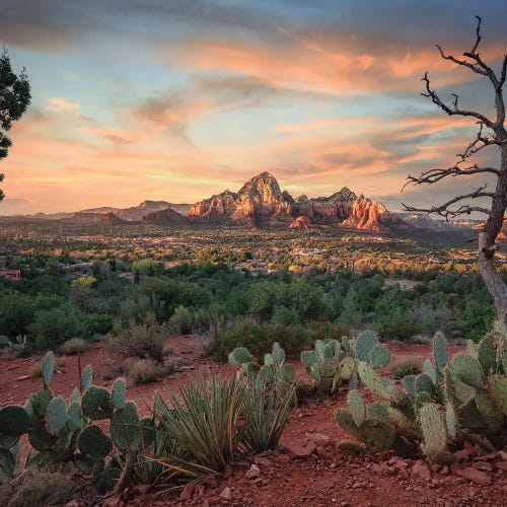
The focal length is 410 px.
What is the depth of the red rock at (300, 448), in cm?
382.6
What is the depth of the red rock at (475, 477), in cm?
278.7
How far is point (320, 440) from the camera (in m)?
4.23
